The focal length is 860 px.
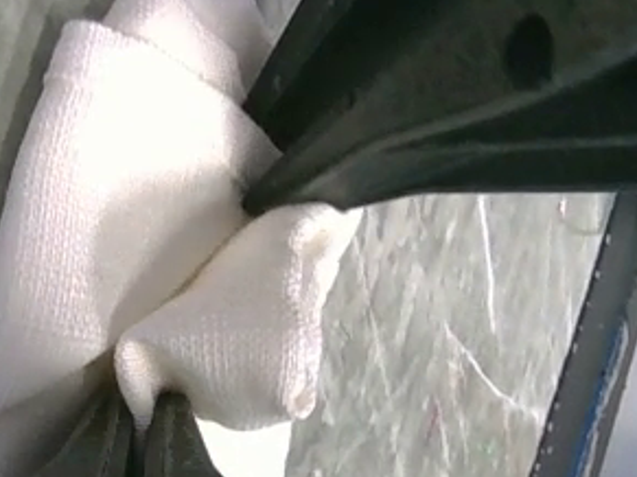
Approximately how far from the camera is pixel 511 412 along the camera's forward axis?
0.364 metres

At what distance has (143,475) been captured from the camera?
10.3 cm

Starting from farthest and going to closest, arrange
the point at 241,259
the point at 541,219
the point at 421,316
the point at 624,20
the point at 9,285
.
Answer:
the point at 541,219
the point at 421,316
the point at 241,259
the point at 9,285
the point at 624,20

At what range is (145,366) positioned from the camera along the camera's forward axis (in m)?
0.128

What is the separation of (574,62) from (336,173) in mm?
52

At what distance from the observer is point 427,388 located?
0.931ft

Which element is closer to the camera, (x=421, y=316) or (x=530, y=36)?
(x=530, y=36)

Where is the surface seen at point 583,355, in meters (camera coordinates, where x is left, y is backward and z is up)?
(-0.130, -0.448, -0.059)

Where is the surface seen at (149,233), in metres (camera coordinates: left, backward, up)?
(0.027, -0.137, 0.001)

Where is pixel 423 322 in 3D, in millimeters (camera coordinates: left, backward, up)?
(-32, -273, -27)

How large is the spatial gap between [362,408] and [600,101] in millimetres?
137

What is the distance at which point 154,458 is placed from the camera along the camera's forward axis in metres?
0.107

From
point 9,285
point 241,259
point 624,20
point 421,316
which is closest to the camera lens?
point 624,20

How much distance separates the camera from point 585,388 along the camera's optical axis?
1.501 ft

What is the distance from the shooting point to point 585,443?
46.8cm

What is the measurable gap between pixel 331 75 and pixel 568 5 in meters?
0.060

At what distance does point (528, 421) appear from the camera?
388 millimetres

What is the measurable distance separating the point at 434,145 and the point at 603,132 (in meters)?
0.023

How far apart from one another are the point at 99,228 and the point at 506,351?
247 millimetres

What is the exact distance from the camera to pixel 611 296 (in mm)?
475

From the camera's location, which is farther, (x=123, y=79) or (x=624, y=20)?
(x=123, y=79)

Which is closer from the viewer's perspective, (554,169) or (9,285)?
(9,285)

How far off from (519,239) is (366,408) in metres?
0.125
